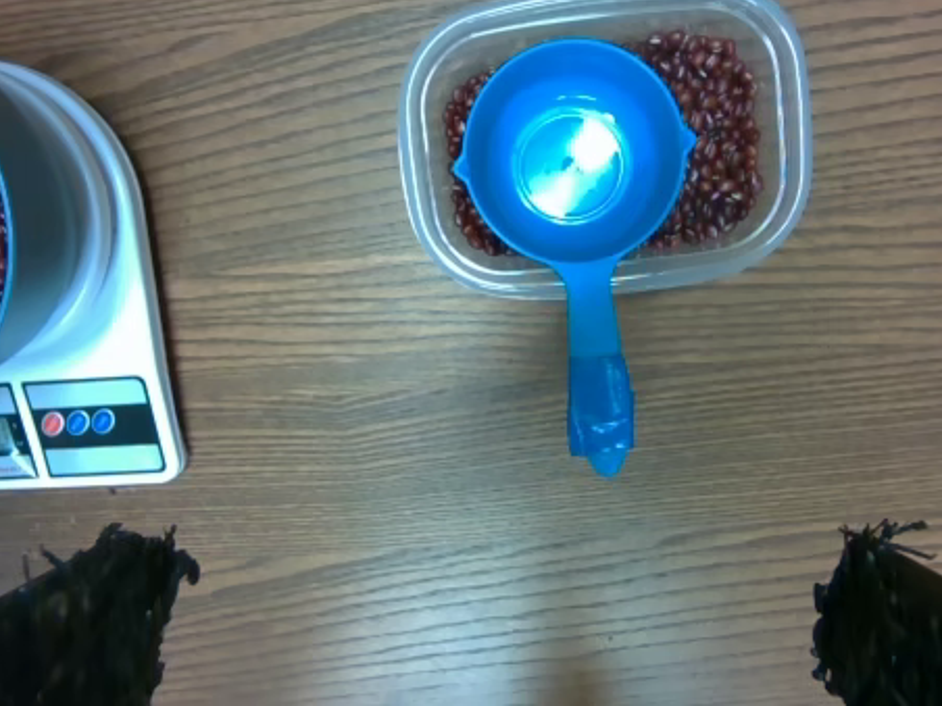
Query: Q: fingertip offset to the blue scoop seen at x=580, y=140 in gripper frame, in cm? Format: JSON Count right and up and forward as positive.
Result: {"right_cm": 3.1, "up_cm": 2.3, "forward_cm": 23.5}
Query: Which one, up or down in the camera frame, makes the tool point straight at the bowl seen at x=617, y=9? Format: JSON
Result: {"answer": "up"}
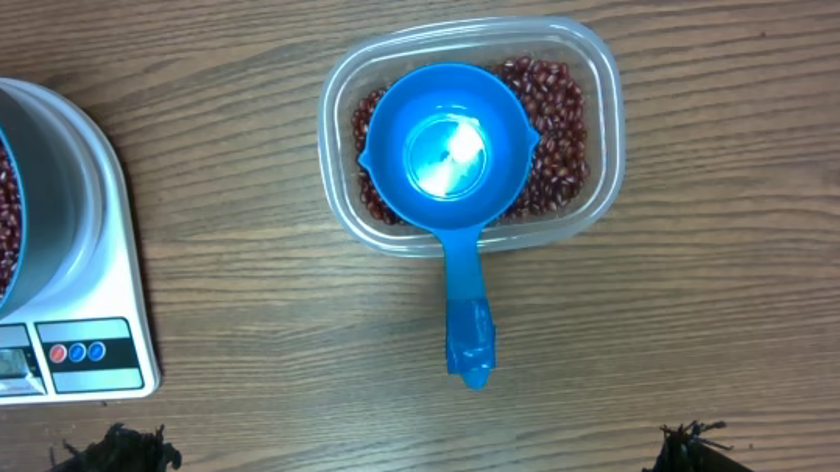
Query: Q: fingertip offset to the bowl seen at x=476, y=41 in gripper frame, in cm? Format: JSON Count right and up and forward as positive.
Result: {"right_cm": 3.2, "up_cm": 7.5, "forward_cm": 21.9}
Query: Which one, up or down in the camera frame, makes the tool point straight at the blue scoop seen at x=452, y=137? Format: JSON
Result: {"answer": "up"}
